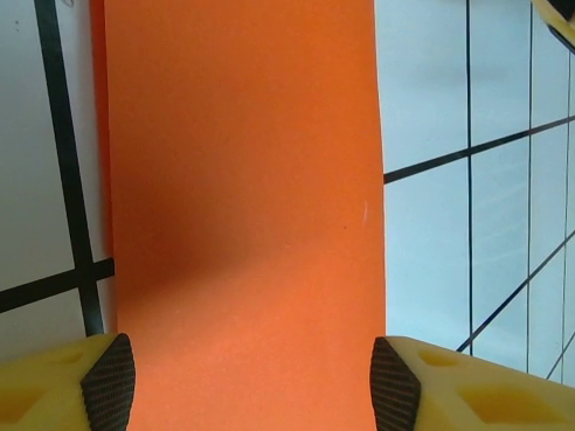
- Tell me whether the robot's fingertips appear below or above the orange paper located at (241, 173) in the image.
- The robot's fingertips appear below the orange paper located at (241, 173) in the image.
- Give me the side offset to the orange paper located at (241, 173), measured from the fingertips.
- Should be 0.1in to the left.
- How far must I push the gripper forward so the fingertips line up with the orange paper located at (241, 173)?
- 1.6in ahead.
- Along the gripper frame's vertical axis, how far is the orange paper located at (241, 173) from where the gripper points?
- 0.9in up in the tool frame.
